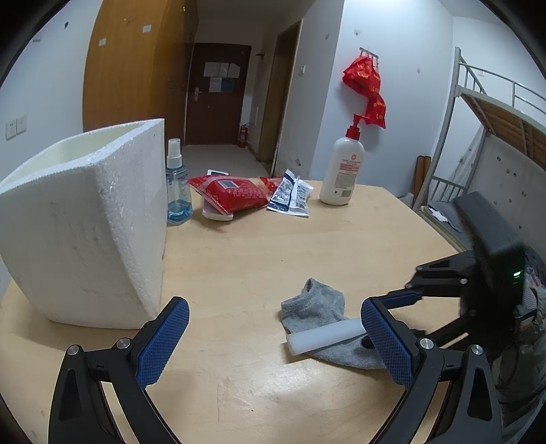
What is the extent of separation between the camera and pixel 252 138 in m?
3.32

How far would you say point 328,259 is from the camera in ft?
0.95

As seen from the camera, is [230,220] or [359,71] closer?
[230,220]

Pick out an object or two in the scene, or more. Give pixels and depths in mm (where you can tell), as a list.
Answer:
- white styrofoam box (85, 222)
- sock (314, 303): 202 mm
- white pump bottle (343, 170): 385 mm
- red packet (232, 194): 296 mm
- blue spray bottle (177, 184): 275 mm
- bar (324, 336): 171 mm

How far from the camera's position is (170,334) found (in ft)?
0.27

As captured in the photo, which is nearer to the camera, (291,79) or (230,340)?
(230,340)

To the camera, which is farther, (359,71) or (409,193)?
(409,193)

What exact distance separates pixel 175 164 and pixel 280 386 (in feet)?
0.96

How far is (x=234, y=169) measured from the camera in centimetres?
265.1

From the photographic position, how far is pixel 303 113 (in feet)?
5.39

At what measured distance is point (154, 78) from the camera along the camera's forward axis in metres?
0.99

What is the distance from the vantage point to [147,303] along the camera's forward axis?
14.8cm

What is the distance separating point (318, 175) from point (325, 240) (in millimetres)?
1484

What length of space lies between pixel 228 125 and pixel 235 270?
3.97 meters

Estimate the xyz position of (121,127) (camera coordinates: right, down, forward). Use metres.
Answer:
(-0.182, -0.131, 0.175)

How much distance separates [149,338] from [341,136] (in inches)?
70.13

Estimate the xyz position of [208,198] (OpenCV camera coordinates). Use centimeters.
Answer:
(-9.6, -5.7, 29.3)

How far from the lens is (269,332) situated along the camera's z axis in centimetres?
18.9
